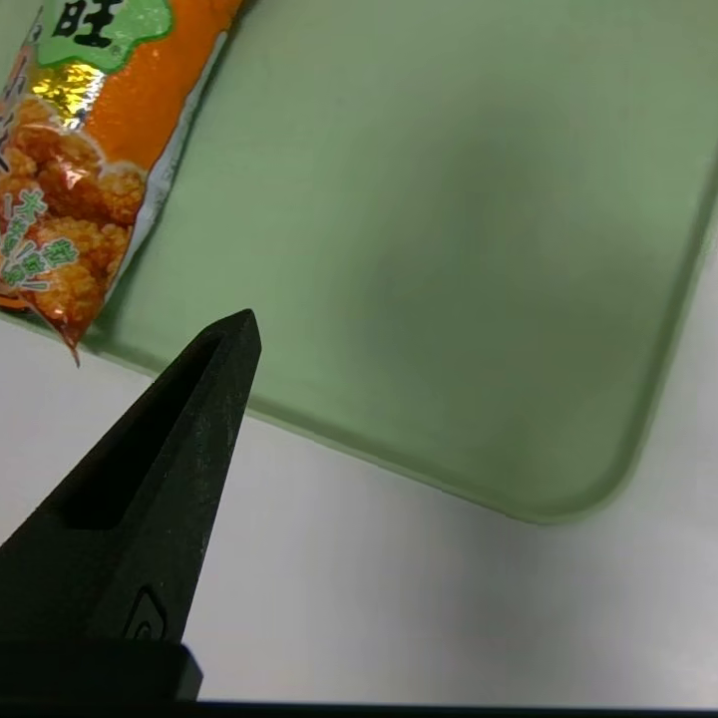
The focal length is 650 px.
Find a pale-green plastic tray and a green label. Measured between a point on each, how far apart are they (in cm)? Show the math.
Pale-green plastic tray: pixel (453, 173), depth: about 26.9 cm
Green label: pixel (94, 33), depth: about 25.7 cm
Difference in the image plane: about 15.4 cm
Depth difference = 26.9 - 25.7 = 1.2 cm
Distance = sqrt(difference in the image plane^2 + depth difference^2) = sqrt(15.4^2 + 1.2^2) = 15.4 cm
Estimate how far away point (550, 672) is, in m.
0.240
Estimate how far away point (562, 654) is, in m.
0.239
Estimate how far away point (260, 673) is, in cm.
26.6
